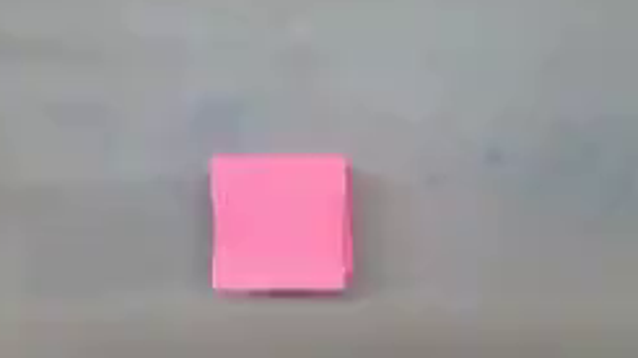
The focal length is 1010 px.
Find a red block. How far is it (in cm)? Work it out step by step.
Pixel: (283, 224)
Edges: (211, 224), (351, 224)
Apparent size = 351 - 211 = 140 px
Real size: about 6.3 cm
Distance = focal length * real size / apparent size = 1010 * 6.3 / 140 = 45.5 cm
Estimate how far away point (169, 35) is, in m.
0.560
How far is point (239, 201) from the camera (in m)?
0.453
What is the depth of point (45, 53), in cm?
56.6
